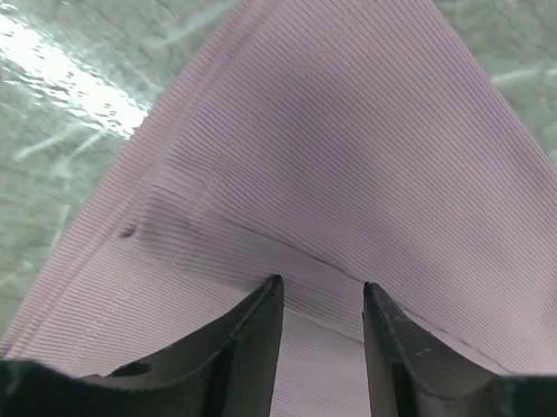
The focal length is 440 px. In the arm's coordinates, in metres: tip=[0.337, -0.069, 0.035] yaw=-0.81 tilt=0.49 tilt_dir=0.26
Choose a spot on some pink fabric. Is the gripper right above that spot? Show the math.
Pink fabric: pixel (334, 147)
Where the gripper would land: (309, 258)
Offset right in the image ≈ 0.010 m
Offset up in the image ≈ 0.042 m
Image right, in the arm's axes = (cos(yaw), sin(yaw)) = (cos(-0.81), sin(-0.81)) = (0.689, -0.724)
Image up, in the arm's axes = (-sin(yaw), cos(yaw)) = (0.724, 0.689)
Move = offset right × image right + offset up × image up = 0.010 × (0.689, -0.724) + 0.042 × (0.724, 0.689) = (0.037, 0.022) m
New position = tip + move = (0.337, -0.069) + (0.037, 0.022) = (0.374, -0.047) m
Length of the move = √(0.037² + 0.022²) = 0.043 m
Lined up (within 0.02 m)? 0.043 ≥ 0.02, so no
